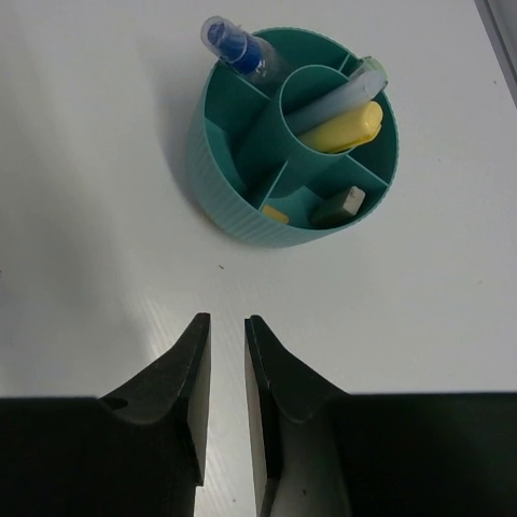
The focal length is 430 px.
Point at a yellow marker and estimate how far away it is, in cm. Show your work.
Pixel: (352, 128)
Endpoints: (337, 117), (350, 147)
Apparent size = sqrt((350 - 337)^2 + (147 - 117)^2) = 33 px
True size ≈ 2.1 cm
Distance from the camera = focal length * true size / apparent size = 430 * 2.1 / 33 = 27.4 cm
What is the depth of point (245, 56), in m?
0.26
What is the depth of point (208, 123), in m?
0.34
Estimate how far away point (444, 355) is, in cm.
40.9
